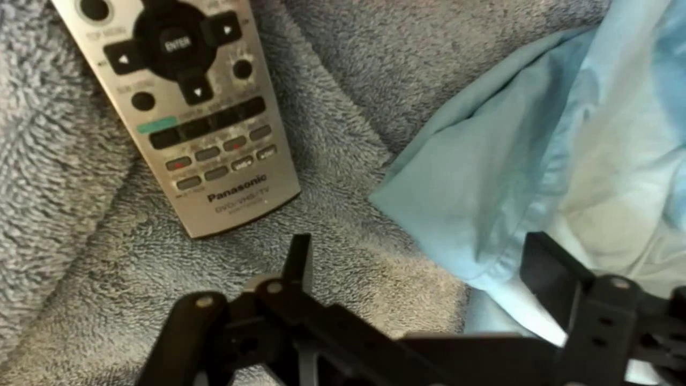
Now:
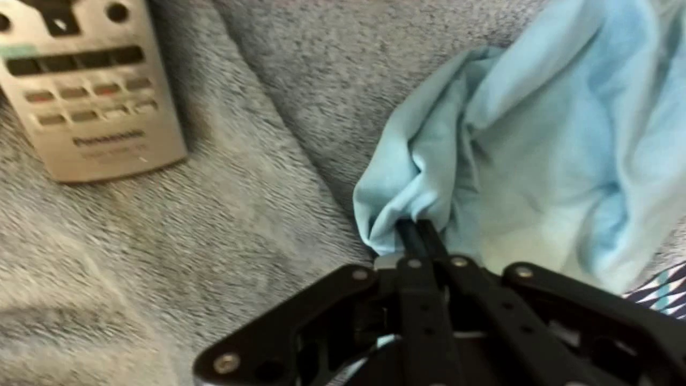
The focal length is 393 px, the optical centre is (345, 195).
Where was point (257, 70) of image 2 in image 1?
[349, 93]
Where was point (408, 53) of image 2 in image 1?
[474, 45]
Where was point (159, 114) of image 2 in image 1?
[277, 156]
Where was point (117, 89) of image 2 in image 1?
[243, 141]
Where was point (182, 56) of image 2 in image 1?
[285, 95]
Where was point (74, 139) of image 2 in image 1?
[209, 196]
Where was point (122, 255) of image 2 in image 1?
hidden
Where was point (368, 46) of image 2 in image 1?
[441, 47]
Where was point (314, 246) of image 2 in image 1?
[418, 250]
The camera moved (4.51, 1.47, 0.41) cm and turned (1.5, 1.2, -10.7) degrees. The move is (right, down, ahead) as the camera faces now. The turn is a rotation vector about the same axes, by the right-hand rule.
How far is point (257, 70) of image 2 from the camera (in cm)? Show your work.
Match in image 1: (349, 93)
Lens distortion: small
Corrected for the turn = (349, 93) rotated by (-1.5, -1.2, 10.7) degrees = (359, 106)
Parallax in x = 359 - 257 = 102 px
Pixels from centre = 359 - 345 = 14 px
Depth = (focal length * move right - pixels from centre * move ahead) / parallax = (393 * 4.51 - 14 * 0.41) / 102 = (1772.43 - 5.74) / 102 = 1766.69 / 102 = 17.3 cm
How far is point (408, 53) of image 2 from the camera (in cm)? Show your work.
Match in image 1: (474, 45)
Lens distortion: small
Corrected for the turn = (474, 45) rotated by (-1.5, -1.2, 10.7) degrees = (488, 83)
Parallax in x = 488 - 408 = 80 px
Pixels from centre = 488 - 345 = 143 px
Depth = (focal length * move right - pixels from centre * move ahead) / parallax = (393 * 4.51 - 143 * 0.41) / 80 = (1772.43 - 58.63) / 80 = 1713.8 / 80 = 21.4 cm
